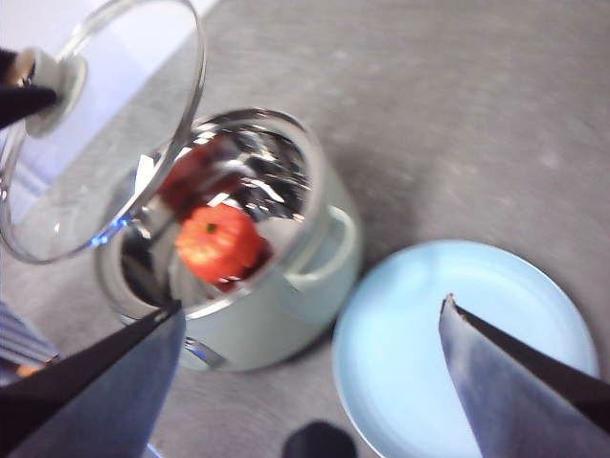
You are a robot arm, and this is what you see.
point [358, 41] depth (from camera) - 687 millimetres
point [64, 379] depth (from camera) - 83 millimetres
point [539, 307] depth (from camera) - 356 millimetres
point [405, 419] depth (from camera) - 355 millimetres
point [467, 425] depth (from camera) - 335 millimetres
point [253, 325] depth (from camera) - 353 millimetres
